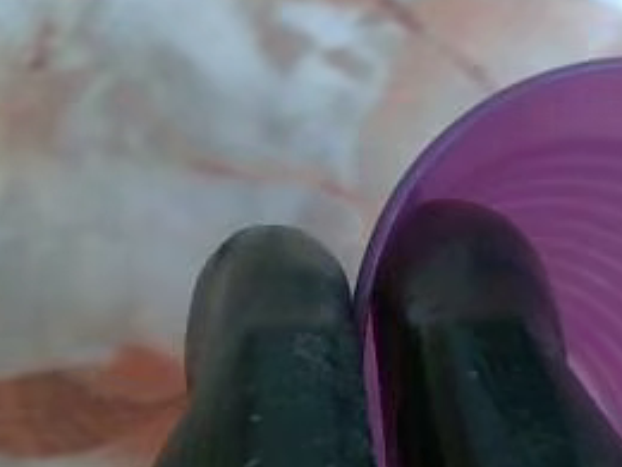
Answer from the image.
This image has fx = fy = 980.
Relative to the camera, the spot at pixel (259, 118) sits at a depth of 8 inches.
From the lens, the spot at pixel (190, 429) is about 3 inches away.
The spot at pixel (190, 429) lies at a distance from the spot at pixel (259, 118) of about 6 inches.
The picture puts the spot at pixel (446, 240) at a depth of 4 inches.
From the lens, the spot at pixel (202, 226) is about 8 inches away.
